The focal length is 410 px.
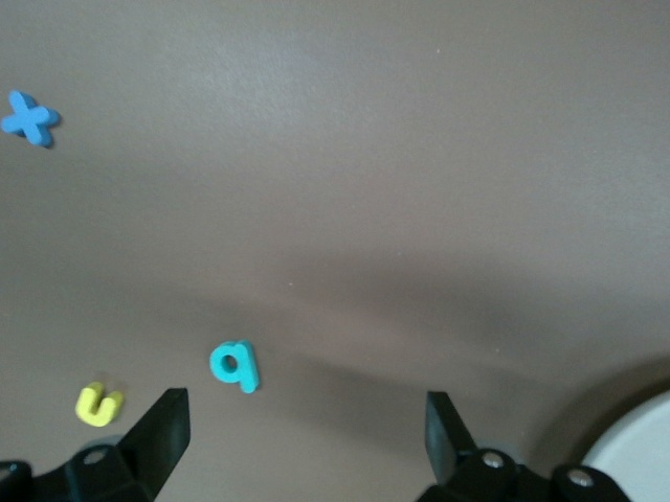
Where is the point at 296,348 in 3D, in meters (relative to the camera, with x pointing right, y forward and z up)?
(-0.025, 0.247, -0.059)

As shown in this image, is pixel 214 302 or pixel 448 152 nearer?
pixel 448 152

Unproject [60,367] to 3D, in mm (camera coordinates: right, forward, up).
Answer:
(-181, 262, -75)

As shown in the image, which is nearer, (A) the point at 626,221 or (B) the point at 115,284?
(A) the point at 626,221

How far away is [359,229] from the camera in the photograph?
9.14 inches

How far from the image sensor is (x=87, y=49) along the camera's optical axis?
0.227 metres

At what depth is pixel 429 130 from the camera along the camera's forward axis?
0.220m

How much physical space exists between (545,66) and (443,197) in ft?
0.279

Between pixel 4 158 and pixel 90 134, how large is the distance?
57 mm

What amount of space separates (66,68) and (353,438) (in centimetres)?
27.9

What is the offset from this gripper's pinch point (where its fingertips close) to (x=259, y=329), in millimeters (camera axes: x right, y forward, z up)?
(-37, 83, 13)

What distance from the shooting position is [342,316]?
24.2 cm

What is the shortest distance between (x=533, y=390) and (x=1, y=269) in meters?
0.337

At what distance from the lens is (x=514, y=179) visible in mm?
221

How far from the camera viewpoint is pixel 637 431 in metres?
0.228

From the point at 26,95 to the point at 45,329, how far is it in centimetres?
14.3

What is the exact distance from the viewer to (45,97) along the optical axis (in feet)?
0.764

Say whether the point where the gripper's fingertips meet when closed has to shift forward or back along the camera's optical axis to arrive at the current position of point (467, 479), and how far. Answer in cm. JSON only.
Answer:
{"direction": "back", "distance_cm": 6.7}

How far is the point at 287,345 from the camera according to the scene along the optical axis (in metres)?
0.248

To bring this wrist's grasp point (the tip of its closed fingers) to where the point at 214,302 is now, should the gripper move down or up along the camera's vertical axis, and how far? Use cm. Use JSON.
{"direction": "up", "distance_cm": 2.9}

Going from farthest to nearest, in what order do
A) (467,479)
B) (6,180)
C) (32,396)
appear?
(32,396), (6,180), (467,479)

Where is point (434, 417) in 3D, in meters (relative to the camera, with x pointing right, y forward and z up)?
(0.032, 0.132, -0.054)

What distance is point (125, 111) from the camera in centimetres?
23.1

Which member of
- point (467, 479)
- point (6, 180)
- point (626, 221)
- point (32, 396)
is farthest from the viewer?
point (32, 396)

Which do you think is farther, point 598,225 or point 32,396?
point 32,396

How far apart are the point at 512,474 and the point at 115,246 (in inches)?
9.36

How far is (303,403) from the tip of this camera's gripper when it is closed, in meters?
0.097
